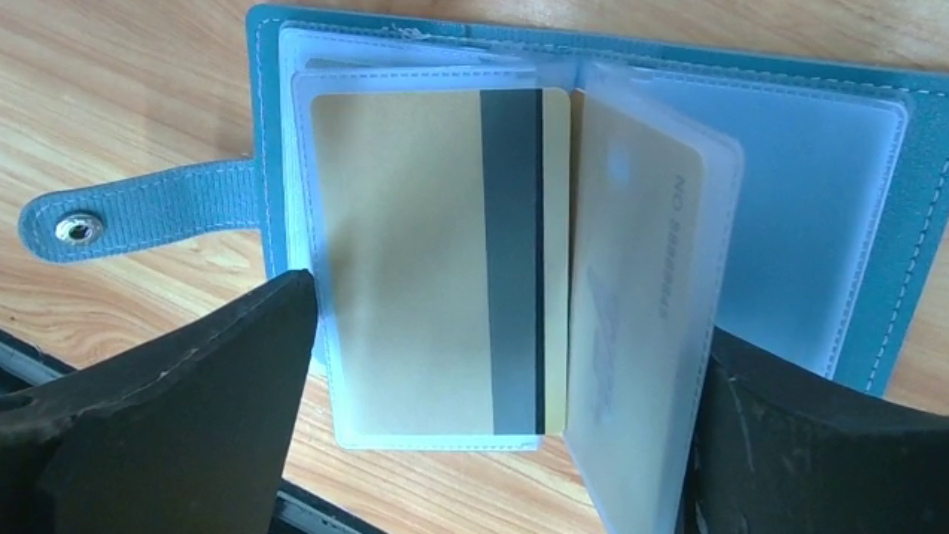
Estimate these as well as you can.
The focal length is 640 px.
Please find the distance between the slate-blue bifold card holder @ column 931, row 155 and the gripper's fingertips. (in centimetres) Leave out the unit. 9.8
